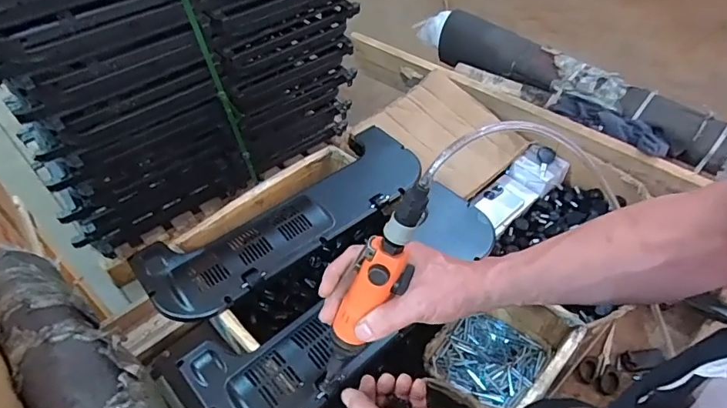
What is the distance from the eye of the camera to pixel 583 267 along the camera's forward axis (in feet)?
1.450

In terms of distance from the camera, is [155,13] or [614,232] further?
[155,13]

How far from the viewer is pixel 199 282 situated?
0.669 metres

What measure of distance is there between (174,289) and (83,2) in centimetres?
85.3

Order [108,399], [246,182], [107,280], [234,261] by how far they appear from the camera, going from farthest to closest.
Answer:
[246,182], [107,280], [234,261], [108,399]

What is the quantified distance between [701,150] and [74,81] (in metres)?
1.407

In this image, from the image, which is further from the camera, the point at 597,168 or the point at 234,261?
the point at 597,168

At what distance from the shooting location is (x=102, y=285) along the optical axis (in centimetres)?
158.7

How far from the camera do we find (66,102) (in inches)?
48.15

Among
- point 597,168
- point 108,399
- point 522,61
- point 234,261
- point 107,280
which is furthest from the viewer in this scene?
point 107,280

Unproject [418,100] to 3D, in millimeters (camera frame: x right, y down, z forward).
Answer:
(115, -217, 1005)

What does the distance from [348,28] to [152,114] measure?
0.737 metres

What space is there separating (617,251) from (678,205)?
0.241 feet

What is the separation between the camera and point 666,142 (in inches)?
33.93

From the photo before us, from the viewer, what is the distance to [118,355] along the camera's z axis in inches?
24.38

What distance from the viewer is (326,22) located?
1.734 m

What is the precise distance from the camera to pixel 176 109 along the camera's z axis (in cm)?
145.4

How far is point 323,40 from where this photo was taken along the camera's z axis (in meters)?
1.770

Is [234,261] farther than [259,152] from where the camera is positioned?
No

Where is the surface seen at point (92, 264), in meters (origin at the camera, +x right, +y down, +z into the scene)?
(-0.898, 0.200, 1.587)

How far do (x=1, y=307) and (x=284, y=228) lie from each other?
15.51 inches

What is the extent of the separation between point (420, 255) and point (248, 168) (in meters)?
1.335

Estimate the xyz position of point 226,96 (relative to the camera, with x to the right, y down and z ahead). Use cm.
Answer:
(-42.4, -33.1, 147.6)
